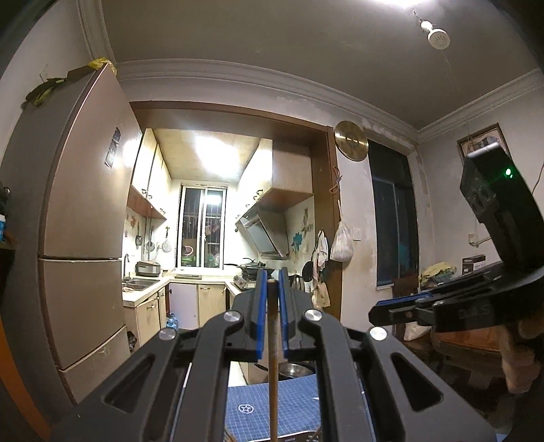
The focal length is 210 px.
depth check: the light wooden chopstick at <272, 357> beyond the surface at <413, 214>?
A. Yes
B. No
B.
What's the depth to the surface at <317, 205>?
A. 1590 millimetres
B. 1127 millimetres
A.
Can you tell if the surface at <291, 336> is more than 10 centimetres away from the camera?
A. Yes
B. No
B.
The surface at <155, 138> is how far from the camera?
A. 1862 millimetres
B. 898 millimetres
A.
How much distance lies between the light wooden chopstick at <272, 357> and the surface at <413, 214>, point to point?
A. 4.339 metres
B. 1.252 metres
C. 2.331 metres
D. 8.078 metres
C.
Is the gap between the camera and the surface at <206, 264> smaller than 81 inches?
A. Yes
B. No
B.
